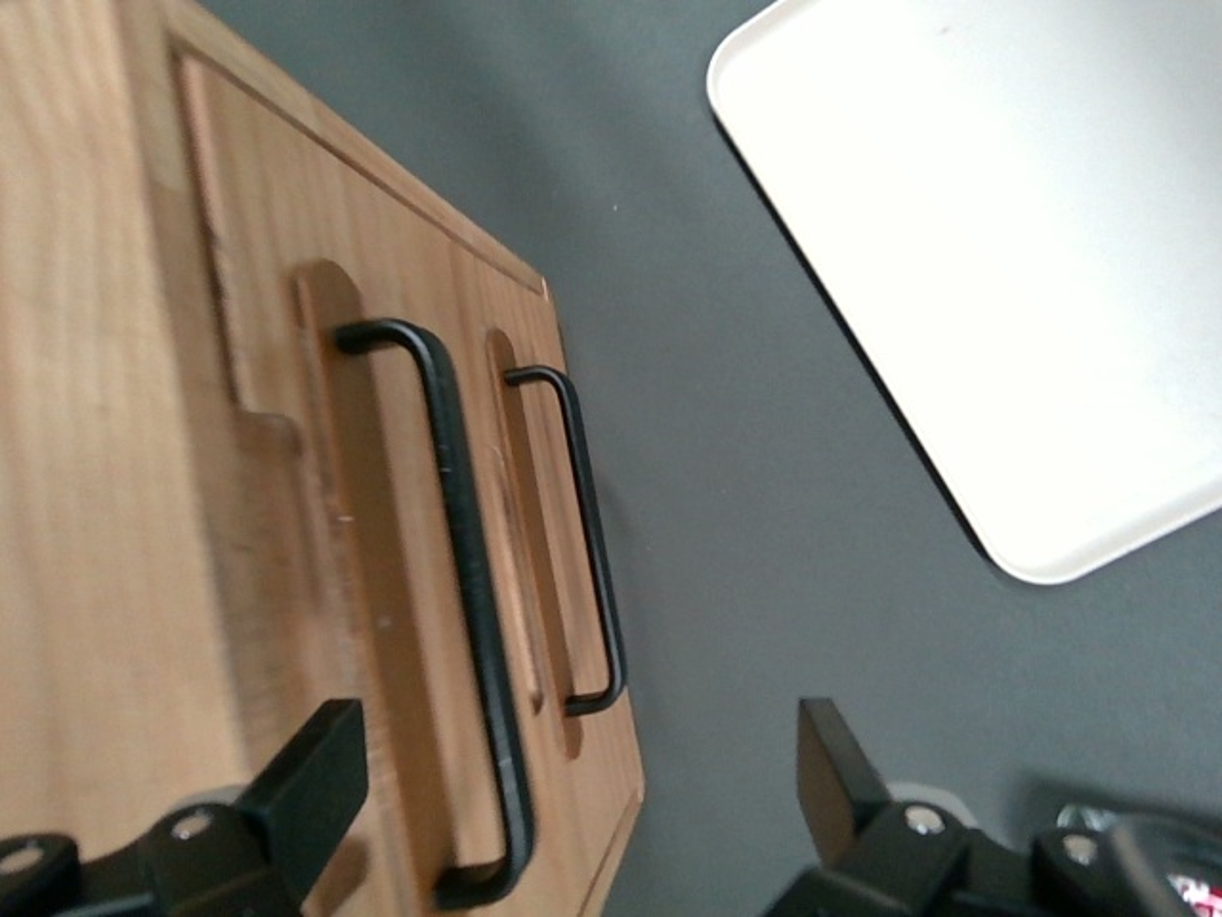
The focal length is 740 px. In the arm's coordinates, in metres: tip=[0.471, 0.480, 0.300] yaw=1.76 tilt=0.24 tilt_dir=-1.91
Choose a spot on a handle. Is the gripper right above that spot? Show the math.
Handle: pixel (468, 887)
Going straight down, the gripper lands at: (711, 539)
Gap right in the picture: about -0.040 m
Gap up in the picture: about -0.063 m
Picture right, in the arm's axes = (cos(yaw), sin(yaw)) = (cos(1.76), sin(1.76)) = (-0.188, 0.982)
Picture up, in the arm's axes = (-sin(yaw), cos(yaw)) = (-0.982, -0.188)
Move = gap right * picture right + gap up * picture up = -0.040 * (-0.188, 0.982) + (-0.063) * (-0.982, -0.188) = (0.069, -0.027) m
Goal = tip + move = (0.471, 0.480) + (0.069, -0.027) = (0.540, 0.453) m
Distance to move = sqrt(0.069^2 + (-0.027)^2) = 0.074 m
Lined up (within 0.02 m)? 0.074 >= 0.02, so no
